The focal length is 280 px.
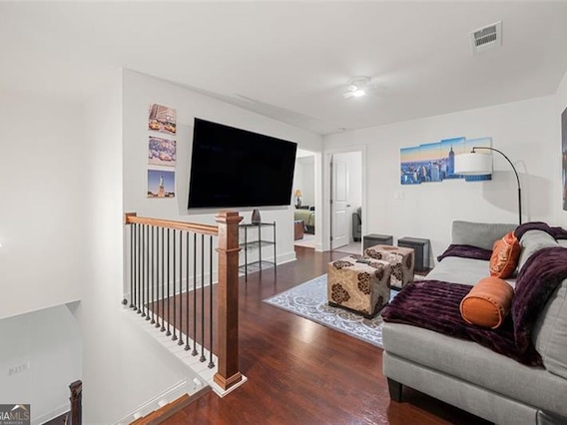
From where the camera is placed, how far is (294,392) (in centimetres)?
176

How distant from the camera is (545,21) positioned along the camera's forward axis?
2.08 meters

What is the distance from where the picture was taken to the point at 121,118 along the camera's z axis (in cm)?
295

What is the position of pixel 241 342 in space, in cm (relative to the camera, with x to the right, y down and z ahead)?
(-35, 109, 237)

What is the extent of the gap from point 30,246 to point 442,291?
15.7 ft

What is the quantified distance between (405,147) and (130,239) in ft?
14.1

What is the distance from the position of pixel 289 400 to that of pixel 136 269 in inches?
85.1

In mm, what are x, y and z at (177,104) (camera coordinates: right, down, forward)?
(-1246, -1273, 3341)

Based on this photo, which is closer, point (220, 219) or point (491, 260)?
point (220, 219)

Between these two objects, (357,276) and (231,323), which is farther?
(357,276)

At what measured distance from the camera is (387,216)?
5024mm

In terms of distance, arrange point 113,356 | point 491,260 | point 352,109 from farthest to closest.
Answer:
point 352,109 > point 113,356 > point 491,260

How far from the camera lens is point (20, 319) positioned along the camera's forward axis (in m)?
4.65

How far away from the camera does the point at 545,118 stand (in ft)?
11.9

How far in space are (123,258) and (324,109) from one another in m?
3.21

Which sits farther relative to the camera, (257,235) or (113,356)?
(257,235)

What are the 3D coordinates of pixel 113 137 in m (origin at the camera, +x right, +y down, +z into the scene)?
(-1.87, -0.83, 3.14)

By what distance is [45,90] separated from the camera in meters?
3.49

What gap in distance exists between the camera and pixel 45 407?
4866 mm

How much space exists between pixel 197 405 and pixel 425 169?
440 cm

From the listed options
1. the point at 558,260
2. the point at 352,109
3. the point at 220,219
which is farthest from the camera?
the point at 352,109

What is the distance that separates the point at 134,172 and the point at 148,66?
1.07 m

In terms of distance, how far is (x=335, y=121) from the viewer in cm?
475
